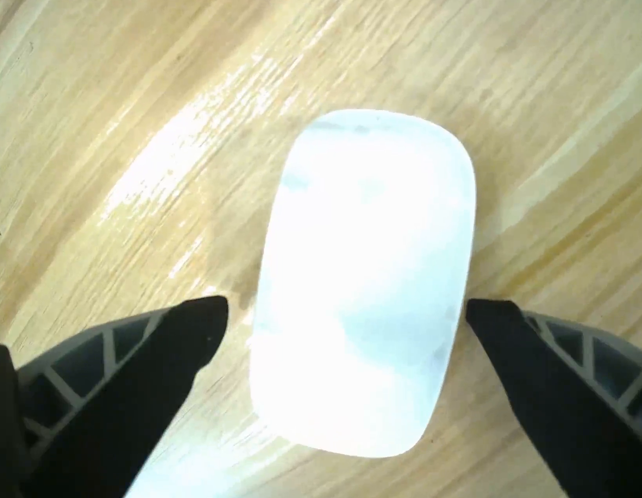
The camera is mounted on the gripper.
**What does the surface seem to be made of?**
It seems to be made of wood with a glossy finish.

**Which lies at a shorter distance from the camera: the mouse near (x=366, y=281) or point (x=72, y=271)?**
In the comparison between the mouse near (x=366, y=281) and point (x=72, y=271), the closer to the camera is the mouse near (x=366, y=281).

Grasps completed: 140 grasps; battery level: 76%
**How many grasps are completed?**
140 grasps

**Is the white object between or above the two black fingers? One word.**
Between

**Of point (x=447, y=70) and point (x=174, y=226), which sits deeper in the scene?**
Given point (x=447, y=70) and point (x=174, y=226), the farther one from the lens is point (x=174, y=226).

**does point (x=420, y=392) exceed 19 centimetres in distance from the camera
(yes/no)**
No

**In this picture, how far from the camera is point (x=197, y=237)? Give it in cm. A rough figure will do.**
The picture puts point (x=197, y=237) at a depth of 13 centimetres.

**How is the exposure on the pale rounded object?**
It is overexposed, so most of its surface detail is washed out.

